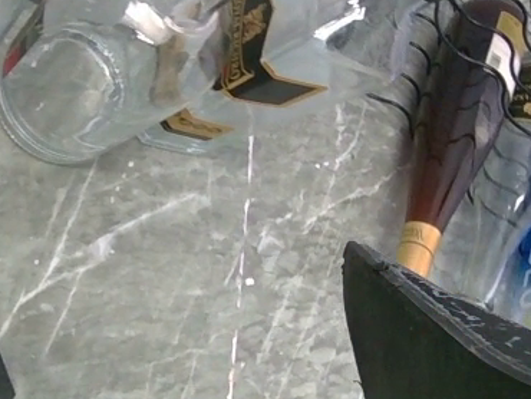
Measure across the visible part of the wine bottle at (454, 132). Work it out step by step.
Physical span ≈ 6.3 cm
Opposite edges: (420, 119), (490, 147)
Apparent span = √((490 − 420)² + (147 − 119)²) = 75 px
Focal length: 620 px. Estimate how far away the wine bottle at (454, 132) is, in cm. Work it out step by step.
Depth = focal length × physical span / apparent span = 620 × 6.3 / 75 = 52.1 cm
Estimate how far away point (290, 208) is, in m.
0.50
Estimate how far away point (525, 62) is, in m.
0.62
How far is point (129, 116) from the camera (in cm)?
32.7
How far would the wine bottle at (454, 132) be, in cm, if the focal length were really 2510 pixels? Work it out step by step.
Depth = focal length × physical span / apparent span = 2510 × 6.3 / 75 = 210.8 cm
